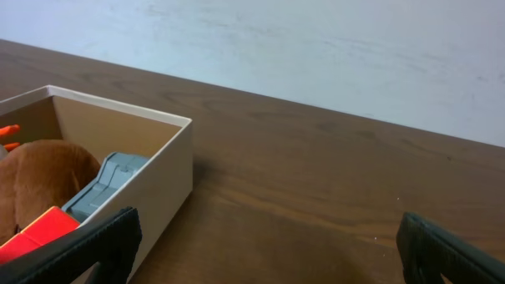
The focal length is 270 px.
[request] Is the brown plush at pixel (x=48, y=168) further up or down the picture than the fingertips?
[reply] up
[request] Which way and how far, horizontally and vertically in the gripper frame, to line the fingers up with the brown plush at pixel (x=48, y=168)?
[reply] left by 0.181 m, down by 0.049 m
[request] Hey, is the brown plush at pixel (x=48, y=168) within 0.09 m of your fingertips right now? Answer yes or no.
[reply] no
